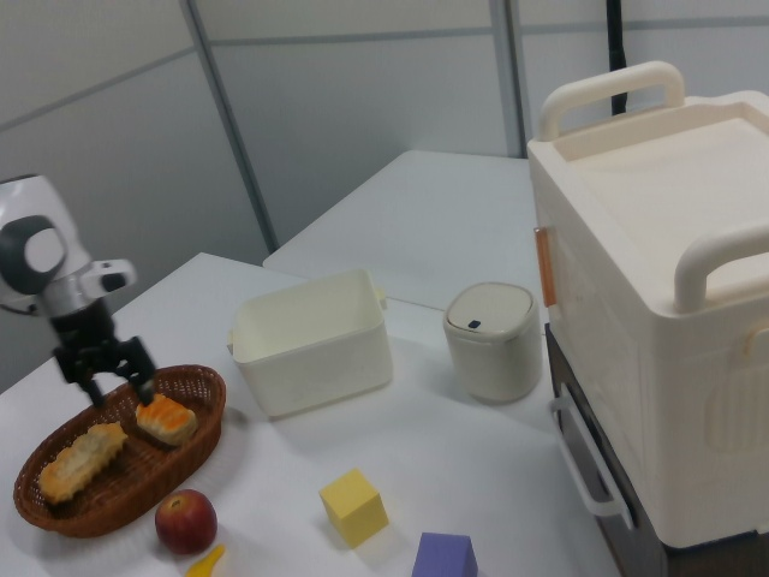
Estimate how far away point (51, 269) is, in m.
0.871
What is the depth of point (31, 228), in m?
0.859
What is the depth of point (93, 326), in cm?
97.6
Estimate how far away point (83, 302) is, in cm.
95.6
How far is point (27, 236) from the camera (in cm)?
84.6
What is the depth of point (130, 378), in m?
1.008
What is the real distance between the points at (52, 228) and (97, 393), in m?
0.291
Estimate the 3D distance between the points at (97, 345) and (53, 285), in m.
0.110
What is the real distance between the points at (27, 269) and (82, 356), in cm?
21.5
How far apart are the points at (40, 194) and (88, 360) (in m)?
0.243
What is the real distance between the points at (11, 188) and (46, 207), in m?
0.045
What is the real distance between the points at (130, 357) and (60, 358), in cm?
12.8
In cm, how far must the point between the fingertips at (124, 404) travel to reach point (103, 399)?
4.5
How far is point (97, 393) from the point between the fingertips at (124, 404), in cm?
4.8
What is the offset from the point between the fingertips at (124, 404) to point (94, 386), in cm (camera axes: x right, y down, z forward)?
-4.7, -2.5, 0.8
